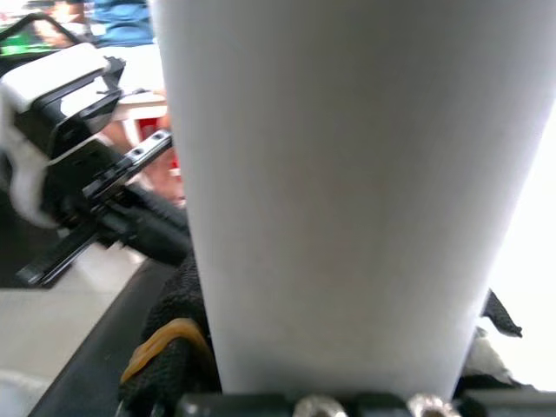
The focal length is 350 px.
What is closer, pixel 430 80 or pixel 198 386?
pixel 430 80

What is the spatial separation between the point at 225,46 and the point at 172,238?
14.8 cm

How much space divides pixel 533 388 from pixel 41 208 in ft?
0.714

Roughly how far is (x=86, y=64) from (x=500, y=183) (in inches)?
6.60

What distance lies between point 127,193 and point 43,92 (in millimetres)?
61

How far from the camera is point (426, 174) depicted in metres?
0.044

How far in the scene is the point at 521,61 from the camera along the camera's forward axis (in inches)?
1.57

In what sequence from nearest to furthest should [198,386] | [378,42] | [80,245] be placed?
[378,42] < [198,386] < [80,245]

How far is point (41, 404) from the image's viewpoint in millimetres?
193

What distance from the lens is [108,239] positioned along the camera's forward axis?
190mm

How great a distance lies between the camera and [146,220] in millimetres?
179

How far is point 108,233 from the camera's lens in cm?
18.7

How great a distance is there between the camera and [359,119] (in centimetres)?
4.1

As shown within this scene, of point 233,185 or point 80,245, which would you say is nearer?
point 233,185

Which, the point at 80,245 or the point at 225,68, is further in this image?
the point at 80,245

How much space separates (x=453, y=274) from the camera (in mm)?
53

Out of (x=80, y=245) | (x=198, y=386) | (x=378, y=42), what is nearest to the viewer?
(x=378, y=42)

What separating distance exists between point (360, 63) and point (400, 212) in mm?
19

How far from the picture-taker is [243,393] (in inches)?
2.50

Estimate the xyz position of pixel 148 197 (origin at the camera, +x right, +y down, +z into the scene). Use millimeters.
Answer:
(-68, -4, 185)

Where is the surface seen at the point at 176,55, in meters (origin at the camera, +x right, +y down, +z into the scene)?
(-0.014, -0.020, 0.047)

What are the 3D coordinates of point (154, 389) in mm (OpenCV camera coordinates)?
(-21, 32, 60)

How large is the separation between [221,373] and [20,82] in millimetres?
139
